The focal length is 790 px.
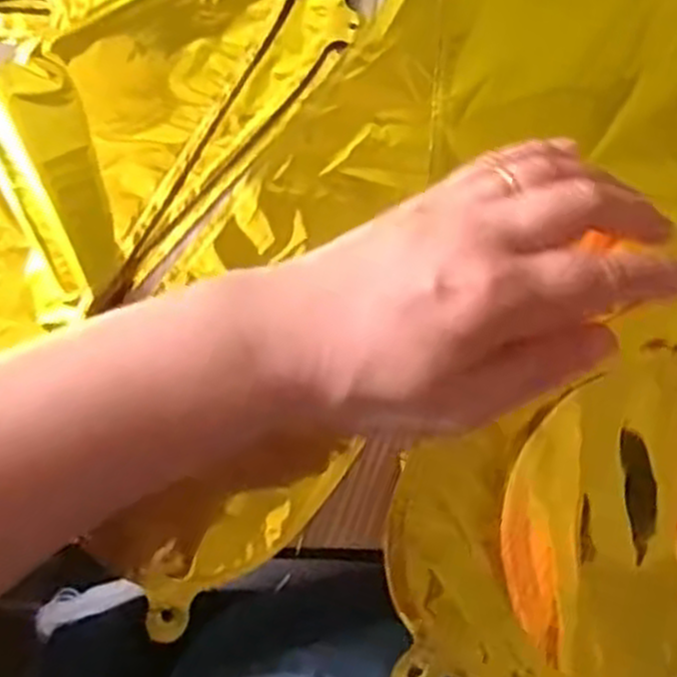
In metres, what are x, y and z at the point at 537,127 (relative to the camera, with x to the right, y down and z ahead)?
(0.086, -0.093, 0.331)

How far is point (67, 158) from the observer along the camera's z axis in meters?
0.368

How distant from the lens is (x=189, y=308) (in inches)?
10.49

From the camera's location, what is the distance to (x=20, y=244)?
14.44 inches

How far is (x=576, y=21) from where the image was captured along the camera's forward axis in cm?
33.8

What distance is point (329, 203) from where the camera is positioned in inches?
13.71

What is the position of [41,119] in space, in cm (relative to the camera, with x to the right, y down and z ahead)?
(-12.6, -9.8, 37.1)

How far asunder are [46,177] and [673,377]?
0.276m

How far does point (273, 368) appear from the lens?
0.256 meters

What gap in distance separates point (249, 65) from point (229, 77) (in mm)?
11

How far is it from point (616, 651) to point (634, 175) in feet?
0.599

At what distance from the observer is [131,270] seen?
358mm

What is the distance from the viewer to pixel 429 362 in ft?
0.809

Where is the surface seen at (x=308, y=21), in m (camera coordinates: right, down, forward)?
(-0.015, -0.147, 0.361)

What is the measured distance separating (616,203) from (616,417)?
0.286ft

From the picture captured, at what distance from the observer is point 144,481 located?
0.951 ft

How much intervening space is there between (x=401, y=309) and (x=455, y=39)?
16.2cm

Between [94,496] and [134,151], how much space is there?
15.4 cm
